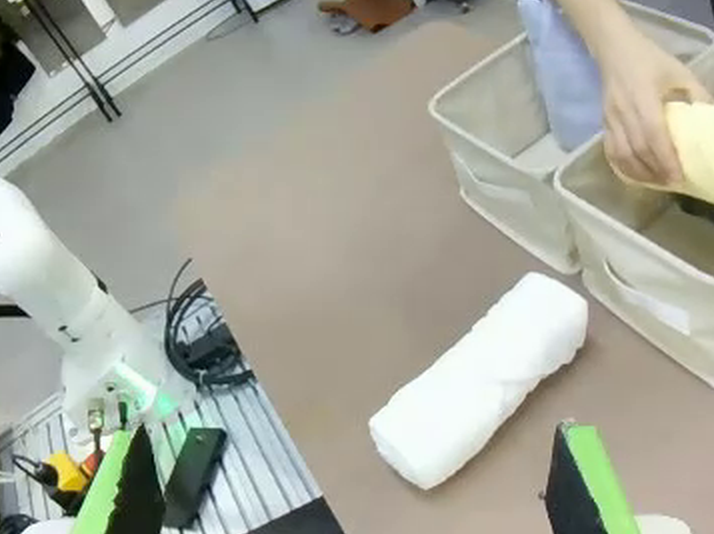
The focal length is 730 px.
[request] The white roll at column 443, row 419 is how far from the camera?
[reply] It's roughly 594 mm from the lens.
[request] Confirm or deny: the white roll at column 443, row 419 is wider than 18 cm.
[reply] no
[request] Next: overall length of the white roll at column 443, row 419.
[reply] around 219 mm
